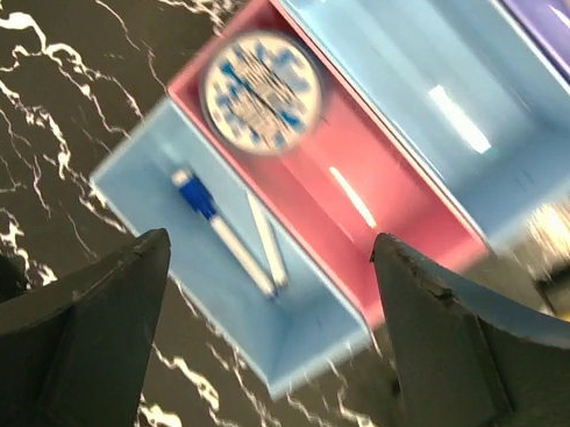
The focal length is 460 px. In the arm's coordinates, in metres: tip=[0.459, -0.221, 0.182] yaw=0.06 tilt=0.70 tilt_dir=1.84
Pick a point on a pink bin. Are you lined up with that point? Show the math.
Pink bin: at (349, 185)
Where the gripper would land if it went straight down: (315, 166)
Error right in the image ≈ 0.023 m
Error up in the image ≈ -0.012 m
Image right, in the arm's axes = (cos(yaw), sin(yaw)) = (cos(0.06), sin(0.06)) = (0.998, 0.060)
Image up, in the arm's axes = (-sin(yaw), cos(yaw)) = (-0.060, 0.998)
Move = error right × image right + error up × image up = 0.023 × (0.998, 0.060) + (-0.012) × (-0.060, 0.998) = (0.024, -0.011) m
Goal = tip + move = (0.459, -0.221) + (0.024, -0.011) = (0.483, -0.232) m
Distance to move = √(0.024² + (-0.011)²) = 0.026 m
Lined up (within 0.02 m)? 0.026 ≥ 0.02, so no
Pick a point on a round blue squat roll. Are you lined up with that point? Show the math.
Round blue squat roll: at (261, 86)
Where the gripper would land if it went straight down: (315, 166)
Error right in the image ≈ -0.023 m
Error up in the image ≈ 0.051 m
Image right, in the arm's axes = (cos(yaw), sin(yaw)) = (cos(0.06), sin(0.06)) = (0.998, 0.060)
Image up, in the arm's axes = (-sin(yaw), cos(yaw)) = (-0.060, 0.998)
Move = error right × image right + error up × image up = -0.023 × (0.998, 0.060) + 0.051 × (-0.060, 0.998) = (-0.026, 0.050) m
Goal = tip + move = (0.459, -0.221) + (-0.026, 0.050) = (0.433, -0.171) m
Distance to move = √((-0.026)² + 0.050²) = 0.056 m
Lined up (within 0.02 m)? 0.056 ≥ 0.02, so no
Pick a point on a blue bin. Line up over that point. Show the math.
Blue bin: at (290, 336)
Where the gripper would land if it went straight down: (315, 166)
Error right in the image ≈ -0.011 m
Error up in the image ≈ -0.111 m
Image right, in the arm's axes = (cos(yaw), sin(yaw)) = (cos(0.06), sin(0.06)) = (0.998, 0.060)
Image up, in the arm's axes = (-sin(yaw), cos(yaw)) = (-0.060, 0.998)
Move = error right × image right + error up × image up = -0.011 × (0.998, 0.060) + (-0.111) × (-0.060, 0.998) = (-0.004, -0.111) m
Goal = tip + move = (0.459, -0.221) + (-0.004, -0.111) = (0.455, -0.332) m
Distance to move = √((-0.004)² + (-0.111)²) = 0.111 m
Already lined up (within 0.02 m)? 0.111 ≥ 0.02, so no
